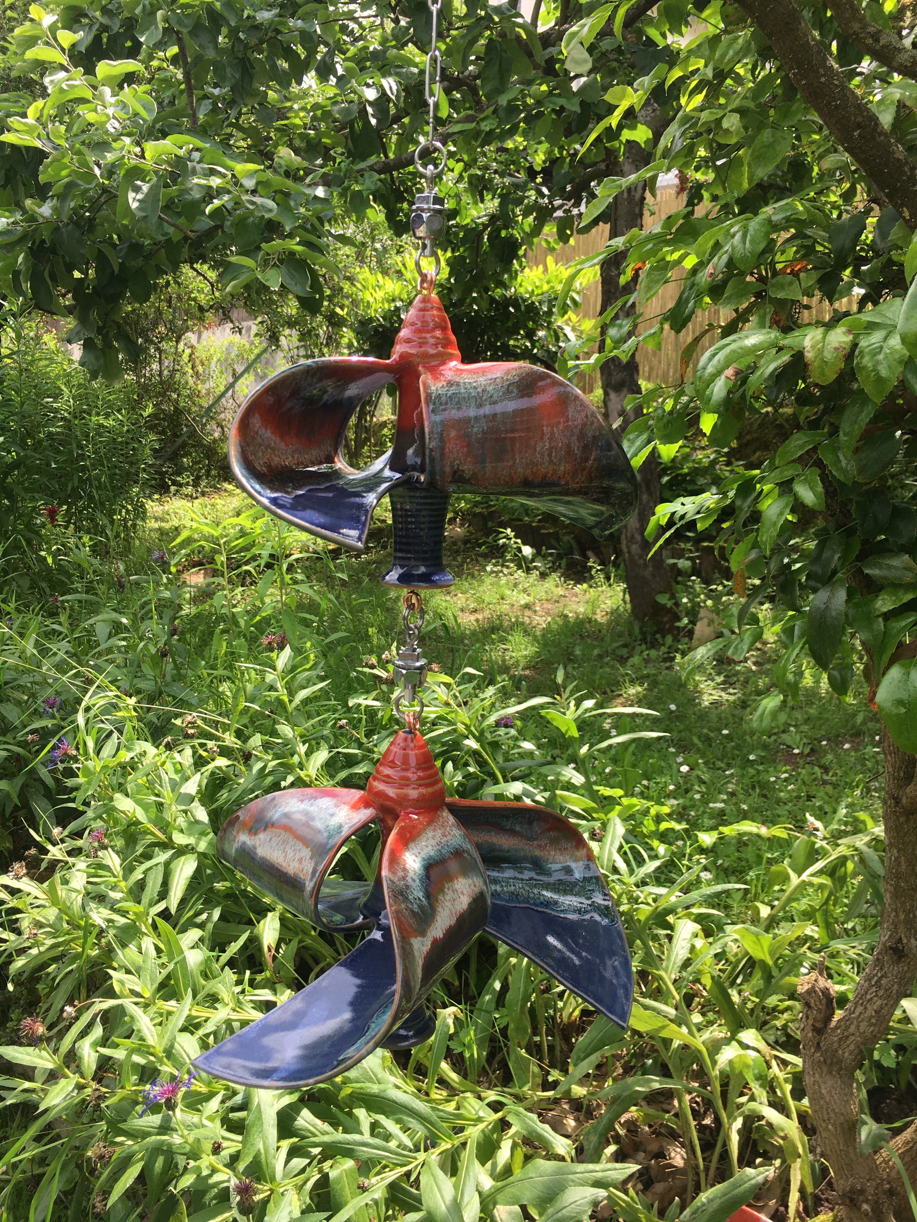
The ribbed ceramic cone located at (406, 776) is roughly 57 mm across.
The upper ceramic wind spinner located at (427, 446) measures 260 mm across.
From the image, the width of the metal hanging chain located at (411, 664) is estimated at 22 mm.
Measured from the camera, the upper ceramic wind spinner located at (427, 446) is 748 mm away.
